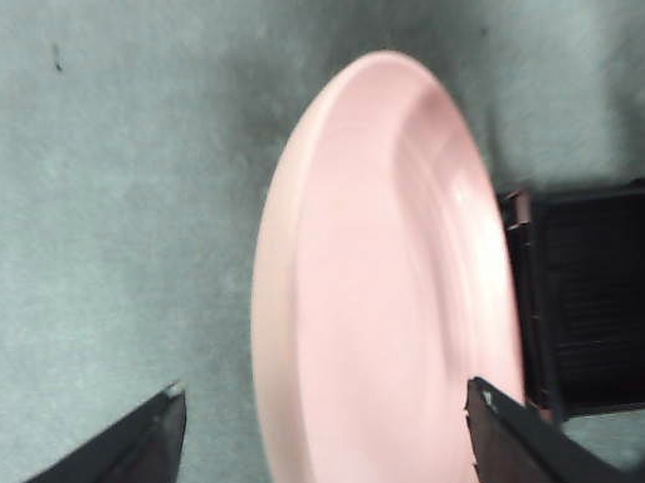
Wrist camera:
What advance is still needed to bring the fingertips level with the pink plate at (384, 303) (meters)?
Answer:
0.110 m
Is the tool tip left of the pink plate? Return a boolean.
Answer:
true
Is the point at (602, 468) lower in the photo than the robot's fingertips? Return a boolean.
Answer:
true
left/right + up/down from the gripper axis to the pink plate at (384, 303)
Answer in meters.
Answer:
right by 0.022 m and down by 0.028 m
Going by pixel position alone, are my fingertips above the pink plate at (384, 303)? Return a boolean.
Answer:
false
